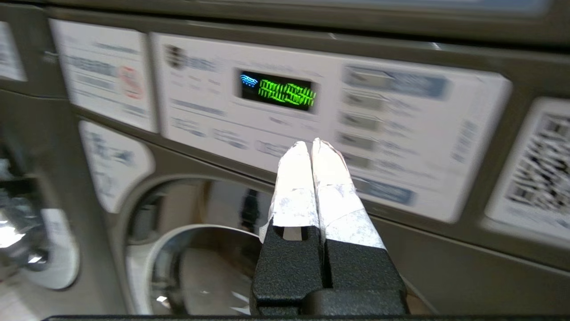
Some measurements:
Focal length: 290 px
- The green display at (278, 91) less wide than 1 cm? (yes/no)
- no
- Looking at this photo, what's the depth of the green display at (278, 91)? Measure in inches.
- 9.6 in
